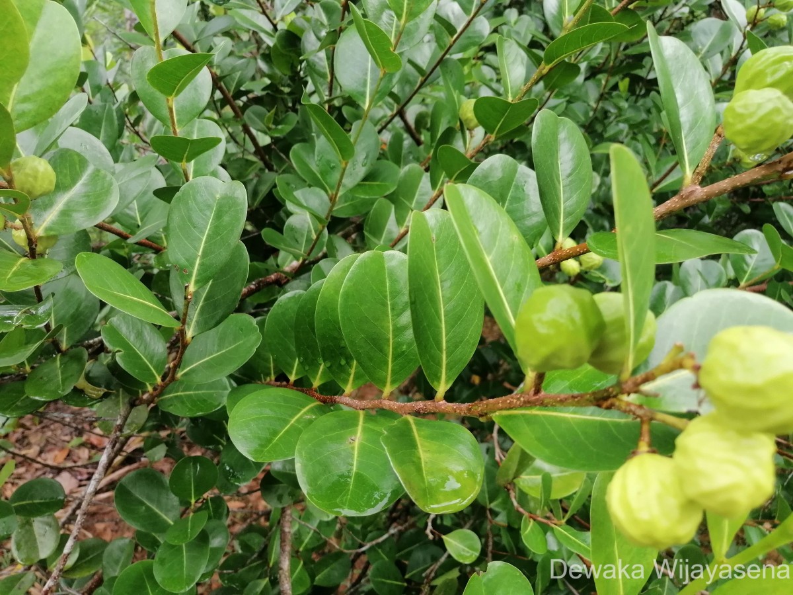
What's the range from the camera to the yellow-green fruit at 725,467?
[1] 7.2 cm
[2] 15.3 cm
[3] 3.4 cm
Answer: [2] 15.3 cm
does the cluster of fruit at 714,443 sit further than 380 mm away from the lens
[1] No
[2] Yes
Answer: [1] No
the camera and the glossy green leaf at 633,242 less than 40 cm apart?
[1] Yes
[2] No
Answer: [1] Yes
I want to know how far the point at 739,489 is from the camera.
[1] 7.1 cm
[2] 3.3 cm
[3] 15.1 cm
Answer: [3] 15.1 cm
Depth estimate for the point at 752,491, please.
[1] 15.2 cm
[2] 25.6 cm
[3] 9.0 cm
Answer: [1] 15.2 cm
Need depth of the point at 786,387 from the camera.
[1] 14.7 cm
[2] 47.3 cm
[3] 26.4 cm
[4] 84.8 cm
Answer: [1] 14.7 cm
